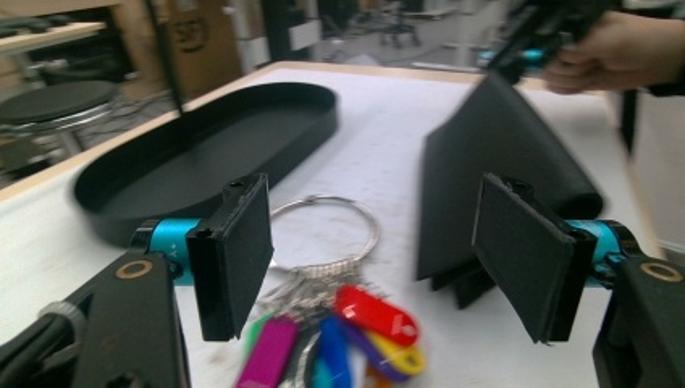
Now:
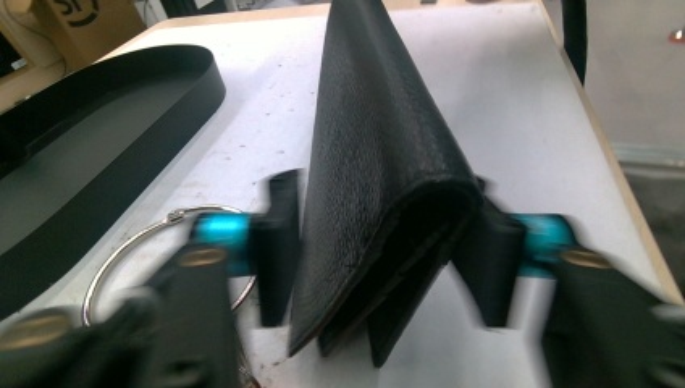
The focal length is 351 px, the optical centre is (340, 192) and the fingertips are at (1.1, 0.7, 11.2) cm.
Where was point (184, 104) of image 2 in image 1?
[317, 126]
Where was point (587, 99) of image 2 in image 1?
[633, 172]
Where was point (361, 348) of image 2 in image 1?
[448, 297]
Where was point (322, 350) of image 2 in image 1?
[434, 286]
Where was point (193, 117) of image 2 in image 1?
[320, 136]
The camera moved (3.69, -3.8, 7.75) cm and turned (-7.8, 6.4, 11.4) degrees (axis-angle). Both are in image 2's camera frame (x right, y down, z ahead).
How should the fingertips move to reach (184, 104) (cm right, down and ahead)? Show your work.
Match in image 1: (317, 126)
Lens distortion: small
Without the rotation = (317, 126) rotated by (7.8, -6.4, -11.4) degrees = (258, 84)
Shift in x = 258 − 184 = 74 px
Pixels from centre = 258 − 340 = -82 px
Depth = (focal length × move right − pixels from centre × move ahead) ÷ shift = (351 × 3.69 − (-82) × 7.75) ÷ 74 = (1295.19 − (-635.5)) ÷ 74 = 1930.69 ÷ 74 = 26.1 cm
Right of the camera = (x − centre x) × depth ÷ focal length = (184 − 340) × 26.1 ÷ 351 = -11.6 cm
Down from the camera = (y − centre y) × depth ÷ focal length = (104 − 192) × 26.1 ÷ 351 = -6.5 cm
From the fingertips = (right, down, depth) − fingertips = (-11.6, -6.5, 26.1) − (1.1, 0.7, 11.2) = (-12.7, -7.2, 14.9) cm
If I closed now, would that point be between the fingertips? no
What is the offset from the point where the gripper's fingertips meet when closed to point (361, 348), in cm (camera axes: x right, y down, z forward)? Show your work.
Match in image 1: (448, 297)
Lens distortion: small
Without the rotation = (448, 297) rotated by (7.8, -6.4, -11.4) degrees = (417, 227)
Shift in y = 227 − 348 = -121 px
Pixels from centre = 227 − 192 = 35 px
Depth = (focal length × move down − pixels from centre × move ahead) ÷ shift = (351 × (-3.8) − 35 × 7.75) ÷ (-121) = (-1333.8 − 271.25) ÷ (-121) = -1605.05 ÷ (-121) = 13.3 cm
Right of the camera = (x − centre x) × depth ÷ focal length = (361 − 340) × 13.3 ÷ 351 = 0.8 cm
Down from the camera = (y − centre y) × depth ÷ focal length = (348 − 192) × 13.3 ÷ 351 = 5.9 cm
From the fingertips = (right, down, depth) − fingertips = (0.8, 5.9, 13.3) − (1.1, 0.7, 11.2) = (-0.3, 5.2, 2.1) cm
If I closed now, would that point be between the fingertips? no
